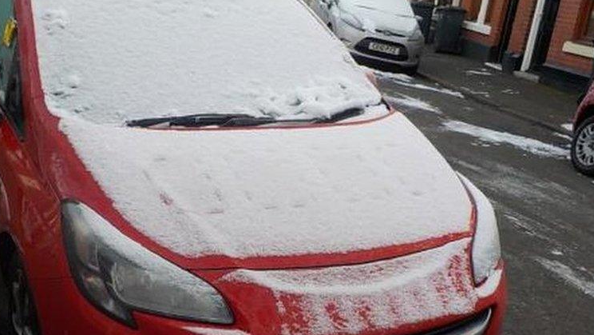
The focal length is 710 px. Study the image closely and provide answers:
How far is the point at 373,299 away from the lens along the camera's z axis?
6.90 ft

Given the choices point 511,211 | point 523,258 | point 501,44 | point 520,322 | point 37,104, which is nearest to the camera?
point 37,104

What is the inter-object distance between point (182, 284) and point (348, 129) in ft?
3.89

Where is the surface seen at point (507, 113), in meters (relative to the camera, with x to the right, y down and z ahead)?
(3.38, -0.87, 11.33)

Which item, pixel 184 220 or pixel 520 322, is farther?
pixel 520 322

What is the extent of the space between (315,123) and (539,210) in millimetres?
3626

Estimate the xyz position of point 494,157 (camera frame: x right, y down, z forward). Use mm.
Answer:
(2191, -115, 7831)

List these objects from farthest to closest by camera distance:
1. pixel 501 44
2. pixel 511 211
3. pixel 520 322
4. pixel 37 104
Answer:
pixel 501 44 > pixel 511 211 > pixel 520 322 > pixel 37 104

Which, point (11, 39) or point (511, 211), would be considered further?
point (511, 211)

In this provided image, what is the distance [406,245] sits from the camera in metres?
2.31

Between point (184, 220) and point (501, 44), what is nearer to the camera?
point (184, 220)

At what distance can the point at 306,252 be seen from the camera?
2166mm

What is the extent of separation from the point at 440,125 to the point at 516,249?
4424 mm

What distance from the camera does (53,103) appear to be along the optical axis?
2.64 metres

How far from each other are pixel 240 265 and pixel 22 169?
0.99 metres

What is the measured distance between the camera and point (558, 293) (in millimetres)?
4286

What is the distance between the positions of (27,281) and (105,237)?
0.47 m

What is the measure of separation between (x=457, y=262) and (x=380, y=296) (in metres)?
0.39

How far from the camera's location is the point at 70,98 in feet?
8.84

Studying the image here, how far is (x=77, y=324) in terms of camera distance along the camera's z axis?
2.07 meters

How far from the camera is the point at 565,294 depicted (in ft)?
14.0

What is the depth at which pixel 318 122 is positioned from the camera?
2.98 m

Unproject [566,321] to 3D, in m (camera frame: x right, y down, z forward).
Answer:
(1.50, 0.86, 3.92)
